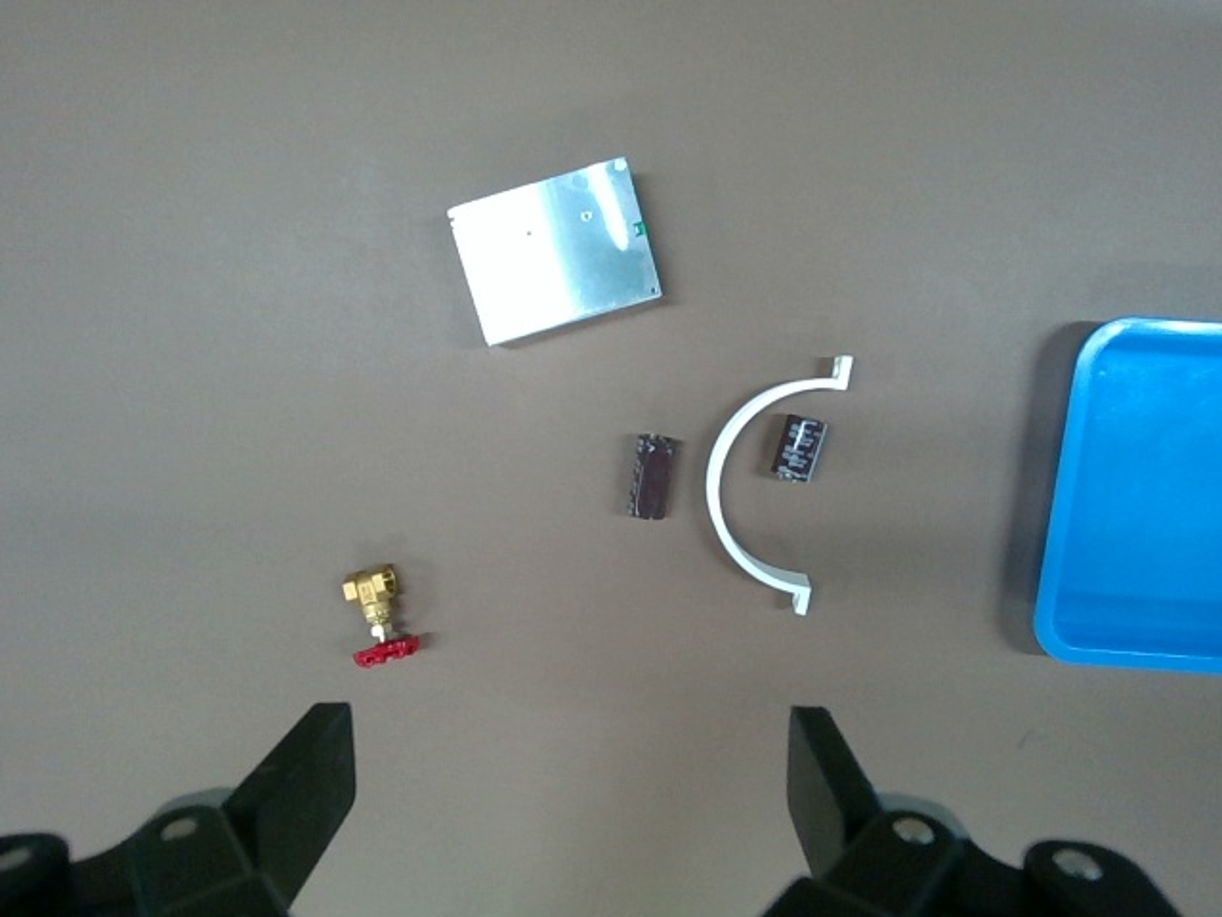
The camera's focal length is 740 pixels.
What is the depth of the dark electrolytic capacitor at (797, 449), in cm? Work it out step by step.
Real size ~ 4.8 cm
Edges: (788, 481), (807, 419)
Size in the image = sqrt((807 - 788)**2 + (481 - 419)**2) = 65 px
Depth = focal length * real size / size in the image = 740 * 4.8 / 65 = 54.6 cm
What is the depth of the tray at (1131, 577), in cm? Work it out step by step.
Real size ~ 26.5 cm
Edges: (1128, 318), (1128, 665)
Size in the image = 665 - 318 = 347 px
Depth = focal length * real size / size in the image = 740 * 26.5 / 347 = 56.5 cm
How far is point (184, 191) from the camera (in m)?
0.554
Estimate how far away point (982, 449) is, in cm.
57.2
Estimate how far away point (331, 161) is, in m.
0.548
